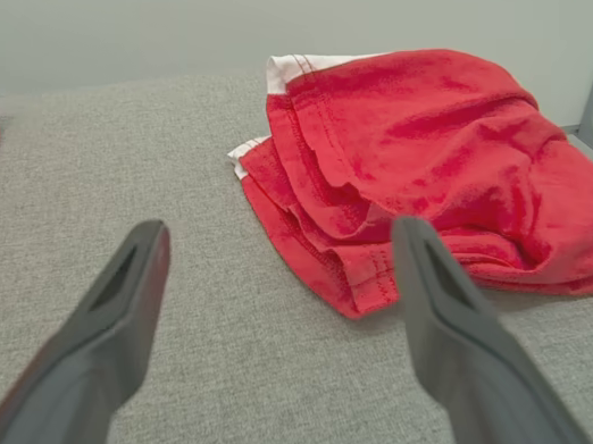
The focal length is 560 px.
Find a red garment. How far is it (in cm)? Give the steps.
Location: (414, 134)
Opposite edges: (246, 195), (590, 162)
Apparent size = sqrt((590 - 246)^2 + (195 - 162)^2) = 346 px
True size: about 18.1 cm
Depth = focal length * true size / apparent size = 560 * 18.1 / 346 = 29.3 cm
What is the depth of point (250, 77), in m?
0.47
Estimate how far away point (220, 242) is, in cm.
27.7
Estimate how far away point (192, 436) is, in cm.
19.9
